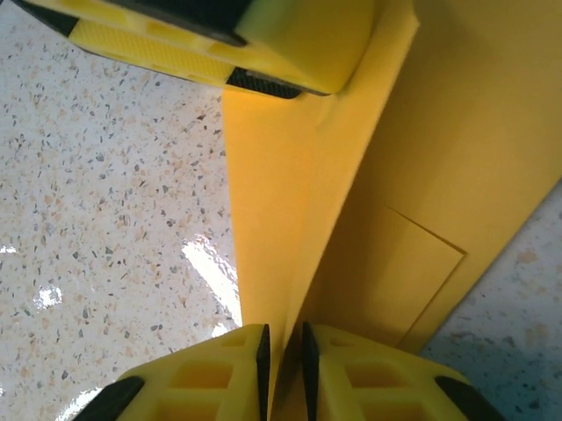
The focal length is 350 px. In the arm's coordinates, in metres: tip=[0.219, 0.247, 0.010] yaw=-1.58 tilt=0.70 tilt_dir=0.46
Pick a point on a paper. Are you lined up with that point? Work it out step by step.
Paper: pixel (439, 132)
Going straight down, the gripper lands at: (287, 341)
Offset right in the picture ≈ 0.042 m
Offset up in the picture ≈ 0.053 m
Picture right, in the arm's axes = (cos(yaw), sin(yaw)) = (cos(-1.58), sin(-1.58)) = (-0.009, -1.000)
Picture up, in the arm's axes = (-sin(yaw), cos(yaw)) = (1.000, -0.009)
Move = offset right × picture right + offset up × picture up = 0.042 × (-0.009, -1.000) + 0.053 × (1.000, -0.009) = (0.053, -0.042) m
Goal = tip + move = (0.219, 0.247) + (0.053, -0.042) = (0.272, 0.205) m
Distance to move = √(0.053² + (-0.042)²) = 0.068 m
Lined up (within 0.02 m)? 0.068 ≥ 0.02, so no
